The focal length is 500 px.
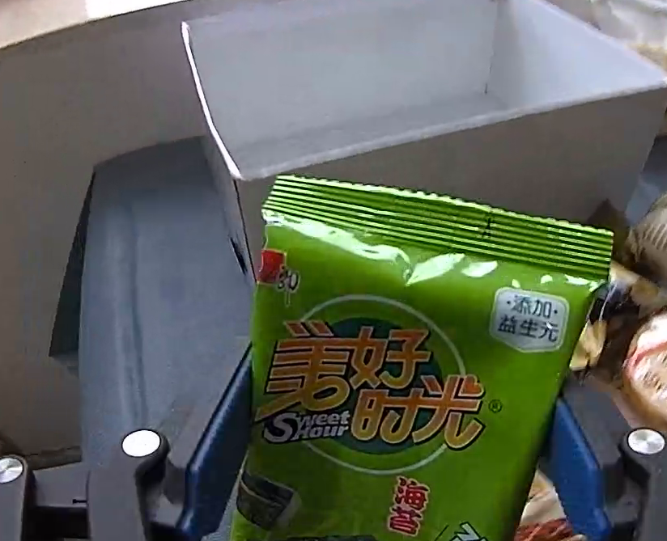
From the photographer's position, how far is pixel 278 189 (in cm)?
12.0

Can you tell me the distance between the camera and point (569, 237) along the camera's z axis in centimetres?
9.7

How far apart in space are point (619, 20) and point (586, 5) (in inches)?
3.33

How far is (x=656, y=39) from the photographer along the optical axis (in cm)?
37.1

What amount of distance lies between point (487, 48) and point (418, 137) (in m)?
0.284

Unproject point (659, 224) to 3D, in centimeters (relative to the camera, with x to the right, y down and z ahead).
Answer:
(19.4, -2.4, 25.1)

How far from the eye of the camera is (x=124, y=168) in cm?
41.0

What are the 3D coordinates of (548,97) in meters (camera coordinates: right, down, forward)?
(0.184, -0.148, 0.382)

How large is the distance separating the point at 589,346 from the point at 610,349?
0.108ft

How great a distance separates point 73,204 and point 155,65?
6.46 inches

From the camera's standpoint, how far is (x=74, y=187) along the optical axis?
0.427m

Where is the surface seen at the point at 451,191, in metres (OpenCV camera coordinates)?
(0.059, -0.040, 0.243)

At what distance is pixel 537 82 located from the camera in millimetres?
387

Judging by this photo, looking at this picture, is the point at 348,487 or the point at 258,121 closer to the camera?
the point at 348,487

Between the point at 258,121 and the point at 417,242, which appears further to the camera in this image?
the point at 258,121

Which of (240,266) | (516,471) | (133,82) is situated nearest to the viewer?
(516,471)

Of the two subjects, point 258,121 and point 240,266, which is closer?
point 240,266

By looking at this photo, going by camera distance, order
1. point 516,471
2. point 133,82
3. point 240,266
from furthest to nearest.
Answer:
point 133,82, point 240,266, point 516,471

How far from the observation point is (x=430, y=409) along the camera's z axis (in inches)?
3.92

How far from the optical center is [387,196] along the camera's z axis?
11.0 centimetres

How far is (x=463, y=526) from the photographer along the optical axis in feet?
0.325

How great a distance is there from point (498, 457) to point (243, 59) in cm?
34.8

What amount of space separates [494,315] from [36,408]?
780 mm
